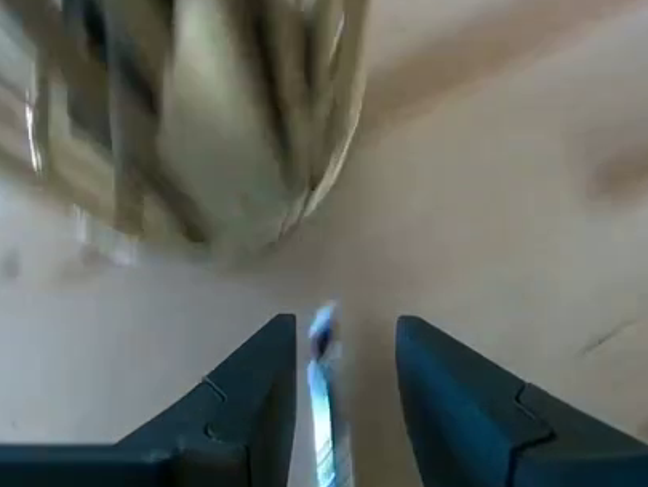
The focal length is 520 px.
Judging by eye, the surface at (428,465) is nine centimetres from the camera.
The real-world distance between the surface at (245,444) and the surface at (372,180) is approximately seven centimetres.
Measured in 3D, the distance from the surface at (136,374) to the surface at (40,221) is four centimetres.
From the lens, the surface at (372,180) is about twelve centimetres away.
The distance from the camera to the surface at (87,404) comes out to eleven centimetres.
